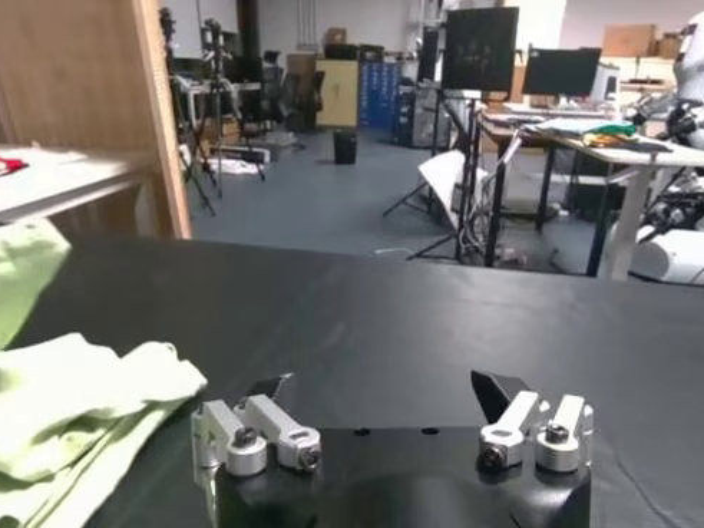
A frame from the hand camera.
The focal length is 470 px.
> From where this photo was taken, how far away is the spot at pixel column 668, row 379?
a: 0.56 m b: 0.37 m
b
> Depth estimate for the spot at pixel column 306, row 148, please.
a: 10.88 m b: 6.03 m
b
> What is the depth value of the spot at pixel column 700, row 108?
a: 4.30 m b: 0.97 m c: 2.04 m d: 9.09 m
c
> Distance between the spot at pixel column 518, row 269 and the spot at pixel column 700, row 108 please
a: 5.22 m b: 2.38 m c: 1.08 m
c
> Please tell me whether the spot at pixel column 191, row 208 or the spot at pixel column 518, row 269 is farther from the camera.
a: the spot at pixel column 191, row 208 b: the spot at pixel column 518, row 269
a
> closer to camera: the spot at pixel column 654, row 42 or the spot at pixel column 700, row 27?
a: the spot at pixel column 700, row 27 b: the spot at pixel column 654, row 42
a
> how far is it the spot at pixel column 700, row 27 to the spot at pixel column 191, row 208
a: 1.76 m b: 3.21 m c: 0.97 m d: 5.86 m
b
